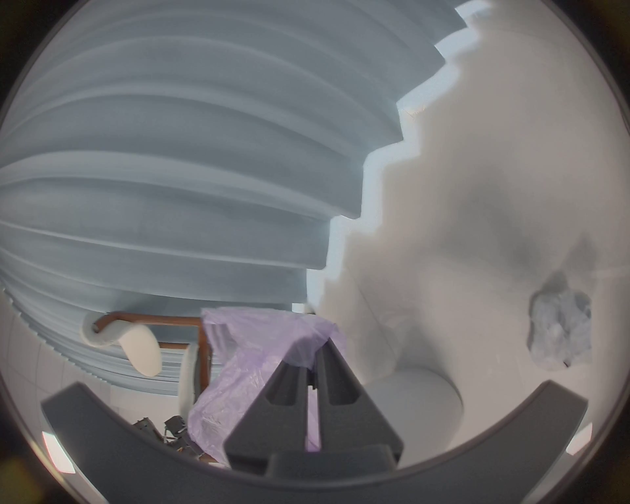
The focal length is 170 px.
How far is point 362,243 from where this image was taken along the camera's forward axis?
1.499 feet

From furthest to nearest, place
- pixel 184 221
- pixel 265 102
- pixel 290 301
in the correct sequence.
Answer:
1. pixel 290 301
2. pixel 184 221
3. pixel 265 102

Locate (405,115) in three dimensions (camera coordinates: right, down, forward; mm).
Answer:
(234, -350, 332)

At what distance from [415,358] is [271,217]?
0.46 m

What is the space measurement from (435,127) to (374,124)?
0.471 feet

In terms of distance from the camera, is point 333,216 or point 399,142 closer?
point 399,142

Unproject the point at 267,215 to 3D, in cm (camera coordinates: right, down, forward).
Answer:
(-12.2, -9.6, 43.3)

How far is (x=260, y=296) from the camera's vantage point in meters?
0.56

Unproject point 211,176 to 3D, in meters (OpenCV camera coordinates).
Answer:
(-0.170, -0.125, 0.242)

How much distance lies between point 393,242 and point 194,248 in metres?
0.45

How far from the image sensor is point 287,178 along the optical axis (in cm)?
31.6

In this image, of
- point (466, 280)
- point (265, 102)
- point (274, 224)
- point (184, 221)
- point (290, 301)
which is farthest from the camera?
point (290, 301)

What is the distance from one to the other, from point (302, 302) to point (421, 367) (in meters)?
0.46

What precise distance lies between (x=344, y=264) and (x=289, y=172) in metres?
0.31

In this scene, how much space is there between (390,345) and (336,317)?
0.21 metres

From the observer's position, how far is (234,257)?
15.36 inches

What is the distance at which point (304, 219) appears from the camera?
487 mm

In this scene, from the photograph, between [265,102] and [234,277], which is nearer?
[265,102]

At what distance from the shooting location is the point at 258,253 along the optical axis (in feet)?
1.38

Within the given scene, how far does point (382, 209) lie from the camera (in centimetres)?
40.7

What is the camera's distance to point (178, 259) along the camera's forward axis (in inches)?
16.82

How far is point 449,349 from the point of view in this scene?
0.21m

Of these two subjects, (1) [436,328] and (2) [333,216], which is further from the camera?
(2) [333,216]
